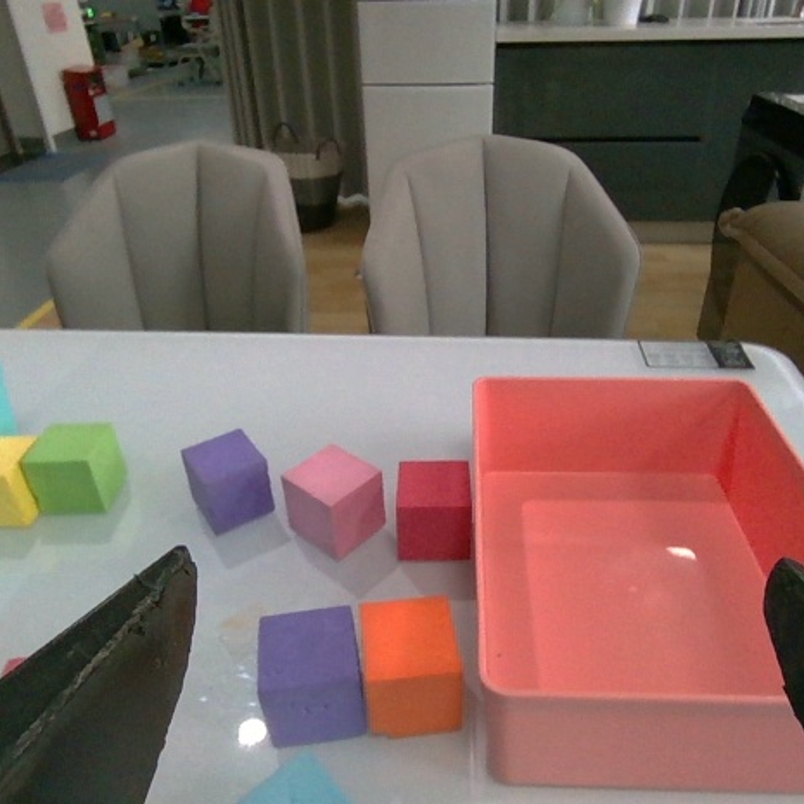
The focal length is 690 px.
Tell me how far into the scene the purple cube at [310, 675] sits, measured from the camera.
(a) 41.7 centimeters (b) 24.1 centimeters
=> a
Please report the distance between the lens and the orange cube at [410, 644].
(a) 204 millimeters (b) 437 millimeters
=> b
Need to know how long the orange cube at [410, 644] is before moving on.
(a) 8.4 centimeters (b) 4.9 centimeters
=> a
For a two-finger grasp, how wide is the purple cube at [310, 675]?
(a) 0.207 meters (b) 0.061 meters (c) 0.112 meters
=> b
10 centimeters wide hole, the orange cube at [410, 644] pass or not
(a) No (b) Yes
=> b
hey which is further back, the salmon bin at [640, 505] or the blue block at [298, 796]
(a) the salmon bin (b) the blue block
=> a
